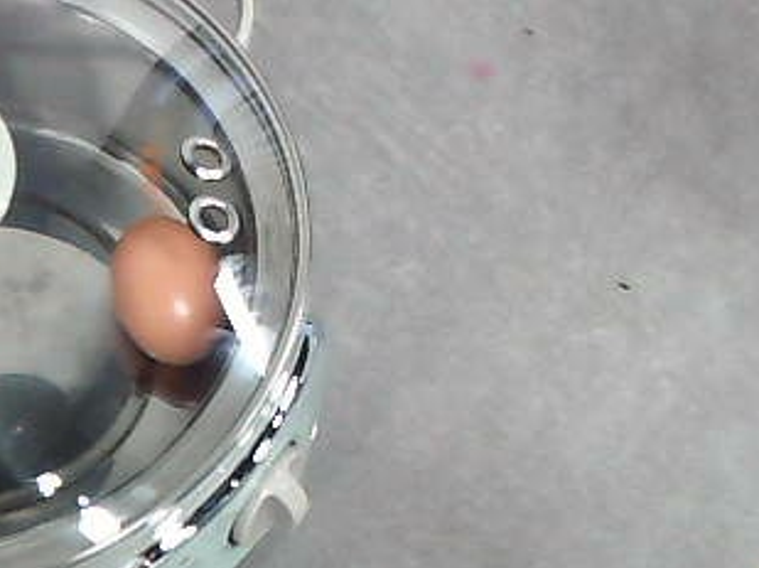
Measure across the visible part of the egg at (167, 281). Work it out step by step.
Real size: about 5.8 cm
Edge pixels: (163, 216), (173, 368)
Size in pixels = sqrt((173 - 163)^2 + (368 - 216)^2) = 152 px
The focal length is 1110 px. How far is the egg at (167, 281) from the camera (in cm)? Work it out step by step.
Depth = focal length * real size / size in pixels = 1110 * 5.8 / 152 = 42.4 cm
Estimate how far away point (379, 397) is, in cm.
49.8
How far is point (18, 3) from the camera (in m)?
0.391
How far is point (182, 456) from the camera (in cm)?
33.7
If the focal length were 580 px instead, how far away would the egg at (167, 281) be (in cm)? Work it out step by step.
Depth = focal length * real size / size in pixels = 580 * 5.8 / 152 = 22.1 cm
